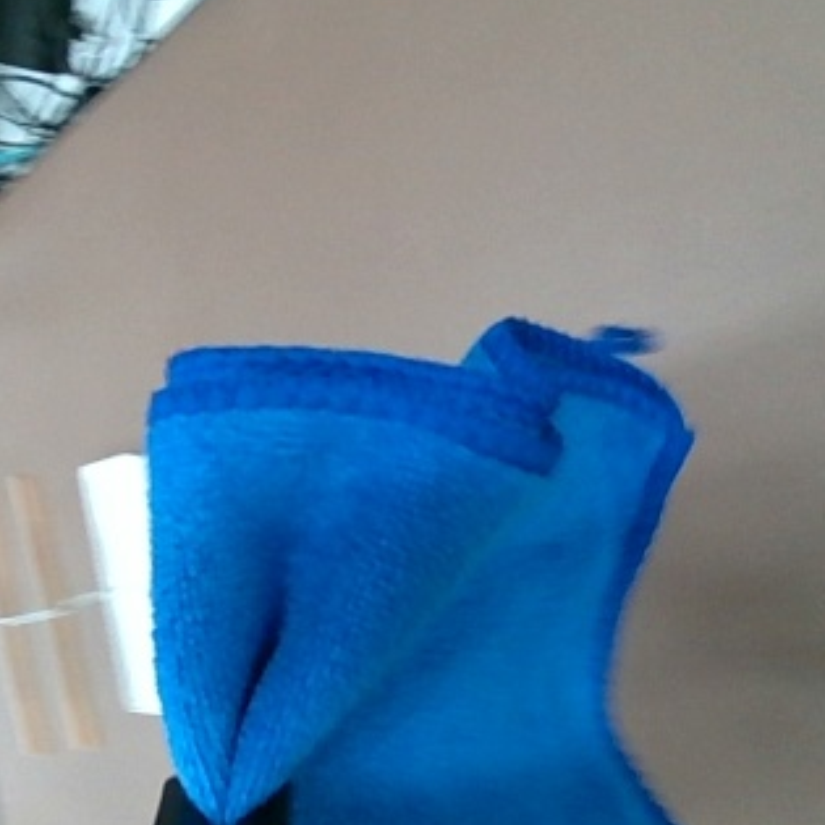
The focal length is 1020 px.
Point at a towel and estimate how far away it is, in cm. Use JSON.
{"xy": [402, 546], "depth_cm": 15.0}
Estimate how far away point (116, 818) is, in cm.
104.9
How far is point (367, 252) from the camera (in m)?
0.652
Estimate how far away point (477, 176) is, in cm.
57.1
